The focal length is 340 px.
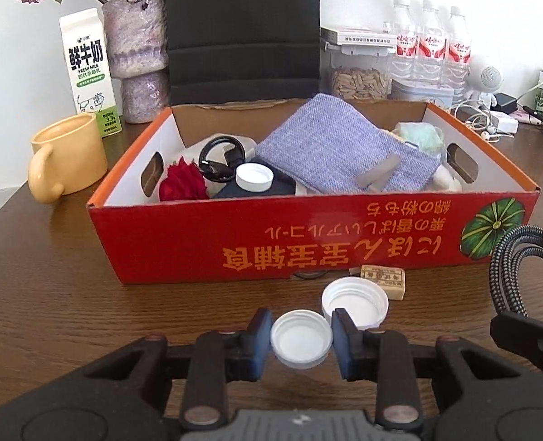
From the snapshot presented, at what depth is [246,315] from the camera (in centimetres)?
21.5

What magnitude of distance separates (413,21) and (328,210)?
552 mm

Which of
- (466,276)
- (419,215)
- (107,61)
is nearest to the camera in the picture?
(419,215)

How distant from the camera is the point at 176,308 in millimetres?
223

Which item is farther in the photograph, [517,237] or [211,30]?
[211,30]

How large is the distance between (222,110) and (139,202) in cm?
17.1

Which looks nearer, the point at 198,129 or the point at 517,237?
the point at 517,237

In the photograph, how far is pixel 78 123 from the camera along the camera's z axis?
15.85 inches

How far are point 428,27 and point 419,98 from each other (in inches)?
6.64

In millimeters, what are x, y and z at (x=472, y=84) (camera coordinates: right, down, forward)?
(412, -292, 576)

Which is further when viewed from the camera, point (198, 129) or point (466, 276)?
point (198, 129)

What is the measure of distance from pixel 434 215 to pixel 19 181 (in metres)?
1.013

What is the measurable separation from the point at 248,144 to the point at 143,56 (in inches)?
12.58

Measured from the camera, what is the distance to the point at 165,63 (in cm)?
53.0

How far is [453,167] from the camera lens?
322mm

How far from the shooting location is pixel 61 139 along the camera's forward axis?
0.336m

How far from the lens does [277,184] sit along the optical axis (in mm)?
285

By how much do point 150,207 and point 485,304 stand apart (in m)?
0.238

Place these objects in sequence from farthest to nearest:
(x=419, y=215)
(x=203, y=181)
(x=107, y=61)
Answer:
1. (x=107, y=61)
2. (x=203, y=181)
3. (x=419, y=215)

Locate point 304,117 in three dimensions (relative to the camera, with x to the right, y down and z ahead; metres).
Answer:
(0.029, -0.096, 0.305)

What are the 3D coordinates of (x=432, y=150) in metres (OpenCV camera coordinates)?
(0.169, -0.076, 0.325)

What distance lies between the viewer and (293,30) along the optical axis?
485 millimetres

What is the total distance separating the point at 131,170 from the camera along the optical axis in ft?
0.879
